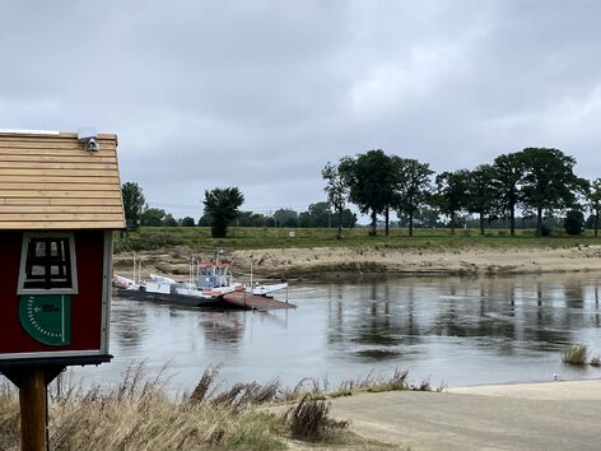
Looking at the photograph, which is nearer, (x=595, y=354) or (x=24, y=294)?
(x=24, y=294)

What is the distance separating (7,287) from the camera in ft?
25.0

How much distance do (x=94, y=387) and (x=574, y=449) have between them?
647 centimetres

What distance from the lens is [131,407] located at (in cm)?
1012

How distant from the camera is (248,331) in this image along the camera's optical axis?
3448 centimetres

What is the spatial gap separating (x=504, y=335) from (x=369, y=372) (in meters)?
10.9

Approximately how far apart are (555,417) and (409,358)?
12590 millimetres

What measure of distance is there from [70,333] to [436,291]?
4636 centimetres

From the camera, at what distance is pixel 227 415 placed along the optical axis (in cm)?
1078

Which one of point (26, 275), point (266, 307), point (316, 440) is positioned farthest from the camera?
point (266, 307)

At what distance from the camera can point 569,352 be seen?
25.4 m

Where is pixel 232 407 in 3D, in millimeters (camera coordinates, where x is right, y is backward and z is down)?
(-946, -12254, 2520)

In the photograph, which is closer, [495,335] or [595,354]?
[595,354]

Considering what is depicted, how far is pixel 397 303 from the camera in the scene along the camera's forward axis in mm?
44286

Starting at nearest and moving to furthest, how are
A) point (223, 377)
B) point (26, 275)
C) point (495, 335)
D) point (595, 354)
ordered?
point (26, 275) < point (223, 377) < point (595, 354) < point (495, 335)

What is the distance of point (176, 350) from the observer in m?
28.2

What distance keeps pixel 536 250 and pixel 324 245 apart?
63.6 feet

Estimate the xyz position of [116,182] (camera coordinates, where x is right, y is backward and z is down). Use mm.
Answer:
(-1661, -7952, -385)

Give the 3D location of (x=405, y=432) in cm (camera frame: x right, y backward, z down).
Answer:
(141, -1190, 278)

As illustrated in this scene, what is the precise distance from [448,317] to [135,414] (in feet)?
96.3

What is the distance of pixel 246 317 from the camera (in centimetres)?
4013

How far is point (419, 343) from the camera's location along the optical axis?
29.7 m

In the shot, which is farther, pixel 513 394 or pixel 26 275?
pixel 513 394
